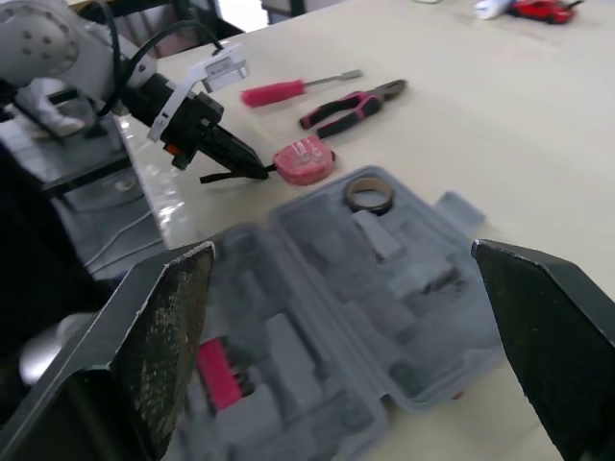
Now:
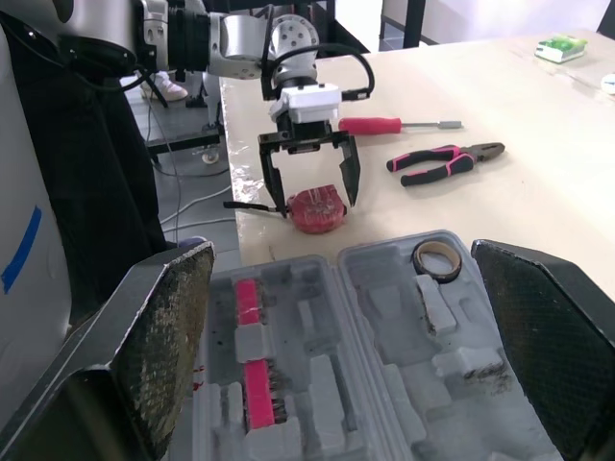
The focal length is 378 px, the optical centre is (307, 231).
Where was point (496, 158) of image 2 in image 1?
[401, 94]
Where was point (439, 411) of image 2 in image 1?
[407, 331]
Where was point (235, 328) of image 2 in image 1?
hidden
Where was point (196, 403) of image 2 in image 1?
hidden
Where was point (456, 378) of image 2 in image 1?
[415, 297]
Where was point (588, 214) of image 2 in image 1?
[494, 122]
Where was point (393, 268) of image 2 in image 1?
[328, 214]
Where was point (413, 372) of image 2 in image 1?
[373, 303]
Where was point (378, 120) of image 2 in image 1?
[279, 85]
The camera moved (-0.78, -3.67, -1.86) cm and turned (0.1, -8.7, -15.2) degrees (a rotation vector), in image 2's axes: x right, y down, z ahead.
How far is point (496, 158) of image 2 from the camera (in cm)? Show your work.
Match in image 1: (401, 94)
Lens distortion: small
With the camera's turn undone = (401, 94) rotated by (-0.1, 8.7, 15.2) degrees = (500, 126)
Shift in y = 126 - 158 = -32 px
Pixels from centre = 126 - 231 = -105 px
Depth = (focal length * move down - pixels from centre * move ahead) / shift = (378 * (-3.67) - (-105) * (-1.86)) / (-32) = (-1387.26 - 195.3) / (-32) = -1582.56 / (-32) = 49.5 cm
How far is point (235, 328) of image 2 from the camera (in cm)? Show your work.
Match in image 1: hidden, so can't triangulate
Estimated depth: about 30.7 cm
